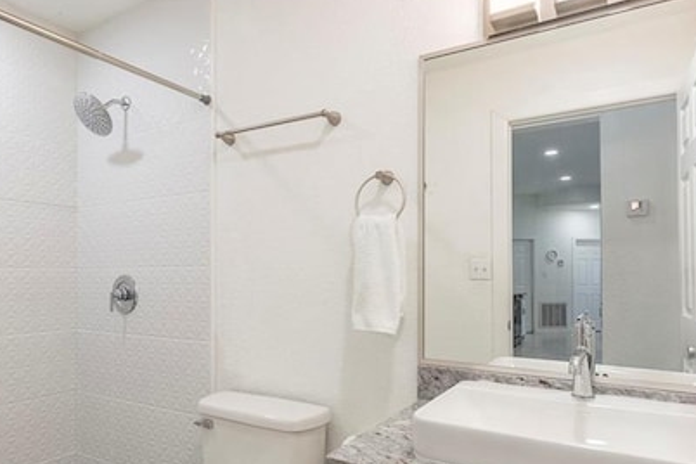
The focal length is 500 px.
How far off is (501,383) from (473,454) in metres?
0.43

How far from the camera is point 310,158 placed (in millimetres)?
1689

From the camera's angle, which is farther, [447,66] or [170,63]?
[170,63]

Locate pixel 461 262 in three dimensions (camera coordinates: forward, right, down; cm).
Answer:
(148, 31, 9)

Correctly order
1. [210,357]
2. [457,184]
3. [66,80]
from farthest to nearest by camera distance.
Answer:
[66,80]
[210,357]
[457,184]

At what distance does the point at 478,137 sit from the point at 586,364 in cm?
66

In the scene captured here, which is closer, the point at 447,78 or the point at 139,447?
the point at 447,78

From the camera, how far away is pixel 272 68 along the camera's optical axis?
1.79 m

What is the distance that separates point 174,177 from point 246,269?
0.53 m

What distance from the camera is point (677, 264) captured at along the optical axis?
128 centimetres

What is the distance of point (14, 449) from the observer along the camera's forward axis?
6.16 ft

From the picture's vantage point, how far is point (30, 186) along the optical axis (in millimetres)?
2049

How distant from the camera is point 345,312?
1587 millimetres

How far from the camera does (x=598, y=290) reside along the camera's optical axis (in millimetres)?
1350

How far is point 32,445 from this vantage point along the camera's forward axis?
6.39 feet

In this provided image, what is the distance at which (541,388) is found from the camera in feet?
4.26

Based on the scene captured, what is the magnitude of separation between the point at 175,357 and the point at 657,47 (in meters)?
1.79

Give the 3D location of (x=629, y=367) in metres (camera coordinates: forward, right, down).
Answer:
(1.29, 0.67, 0.33)

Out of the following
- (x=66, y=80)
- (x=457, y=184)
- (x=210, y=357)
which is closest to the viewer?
(x=457, y=184)

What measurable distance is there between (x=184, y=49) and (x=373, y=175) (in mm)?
1023

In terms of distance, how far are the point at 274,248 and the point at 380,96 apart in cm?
61

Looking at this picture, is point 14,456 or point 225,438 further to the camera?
point 14,456

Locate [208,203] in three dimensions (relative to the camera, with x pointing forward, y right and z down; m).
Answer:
(1.88, -0.55, -0.11)
